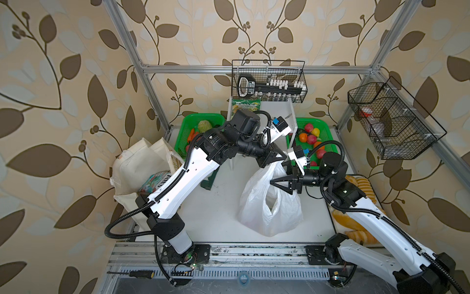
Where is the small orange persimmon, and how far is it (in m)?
(303, 137), 1.103 m
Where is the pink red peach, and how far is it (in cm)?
(312, 139), 108.2 cm
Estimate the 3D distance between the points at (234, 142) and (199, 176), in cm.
12.0
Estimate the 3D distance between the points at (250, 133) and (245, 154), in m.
0.072
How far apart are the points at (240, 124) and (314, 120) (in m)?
0.844
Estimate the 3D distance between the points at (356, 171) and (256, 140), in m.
0.850
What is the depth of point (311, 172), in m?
0.587
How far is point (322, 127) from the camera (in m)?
1.127
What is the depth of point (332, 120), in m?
1.219
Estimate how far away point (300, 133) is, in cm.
113.8
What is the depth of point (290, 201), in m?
0.641
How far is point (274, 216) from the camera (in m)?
0.635
